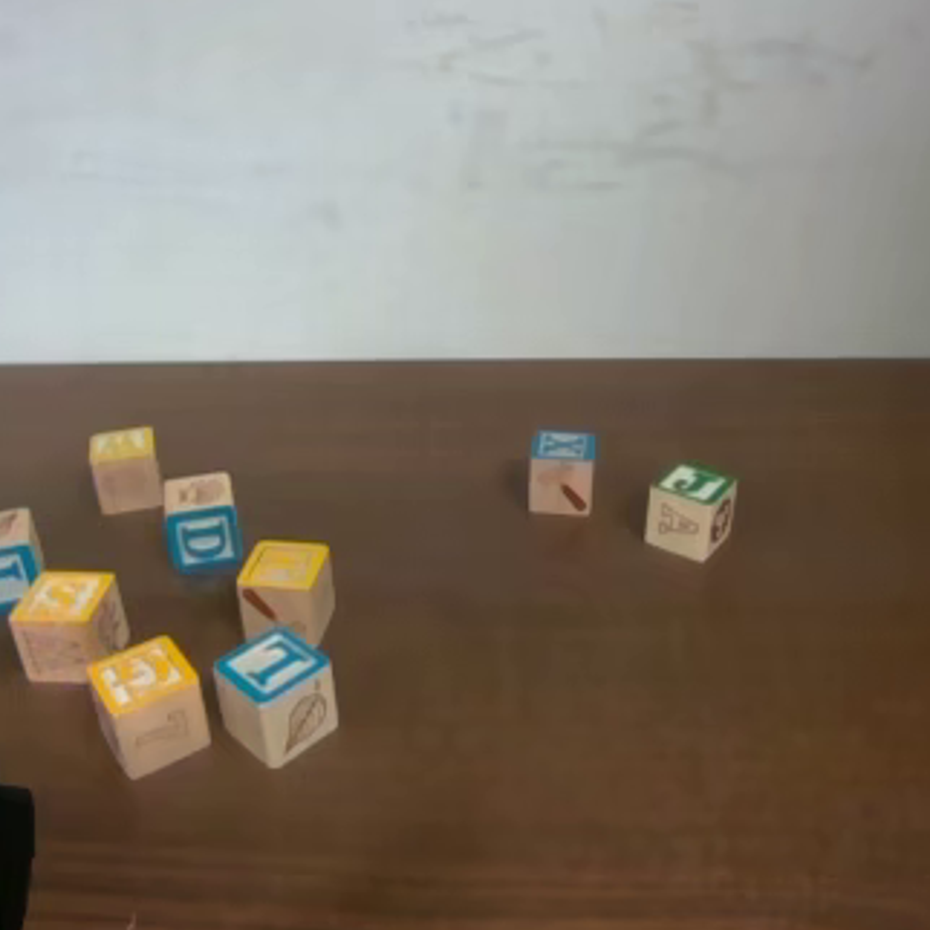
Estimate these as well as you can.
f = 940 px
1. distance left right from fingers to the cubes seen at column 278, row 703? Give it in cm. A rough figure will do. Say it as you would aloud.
left six centimetres
